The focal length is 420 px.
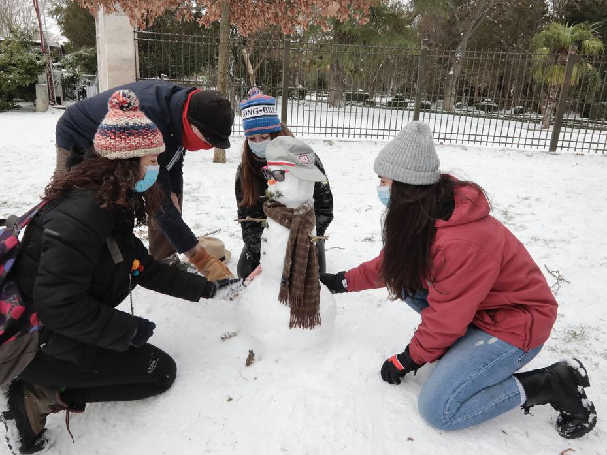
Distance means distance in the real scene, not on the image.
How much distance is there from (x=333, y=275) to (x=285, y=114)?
6862mm

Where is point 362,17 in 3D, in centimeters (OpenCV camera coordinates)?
(92, -324, 639)

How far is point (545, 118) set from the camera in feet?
40.2

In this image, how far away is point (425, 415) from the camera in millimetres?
2108

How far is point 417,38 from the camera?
1819cm

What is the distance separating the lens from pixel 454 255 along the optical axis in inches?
75.9

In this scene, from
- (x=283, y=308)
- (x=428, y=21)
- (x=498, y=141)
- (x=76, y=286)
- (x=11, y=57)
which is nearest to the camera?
(x=76, y=286)

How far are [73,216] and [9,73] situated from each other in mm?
15374

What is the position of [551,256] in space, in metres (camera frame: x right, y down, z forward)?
(2.33, 0.27, 4.13)

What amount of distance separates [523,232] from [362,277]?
9.84ft

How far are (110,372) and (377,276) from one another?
1469mm

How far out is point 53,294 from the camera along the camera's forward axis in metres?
1.68

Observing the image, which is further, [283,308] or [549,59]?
[549,59]

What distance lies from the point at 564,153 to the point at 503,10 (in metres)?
16.9

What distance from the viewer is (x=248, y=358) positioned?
2447 millimetres

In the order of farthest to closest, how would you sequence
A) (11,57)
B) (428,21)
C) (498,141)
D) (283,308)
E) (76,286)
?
(428,21) > (11,57) > (498,141) > (283,308) > (76,286)

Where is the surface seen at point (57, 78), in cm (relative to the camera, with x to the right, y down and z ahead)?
(-983, -596, 1621)

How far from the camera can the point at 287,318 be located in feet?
7.63

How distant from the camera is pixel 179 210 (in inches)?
128

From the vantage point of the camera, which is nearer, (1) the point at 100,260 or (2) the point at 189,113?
(1) the point at 100,260

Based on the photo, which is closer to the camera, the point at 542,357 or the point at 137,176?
the point at 137,176

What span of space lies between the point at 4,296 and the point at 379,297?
2.36 metres

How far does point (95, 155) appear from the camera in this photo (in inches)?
74.9
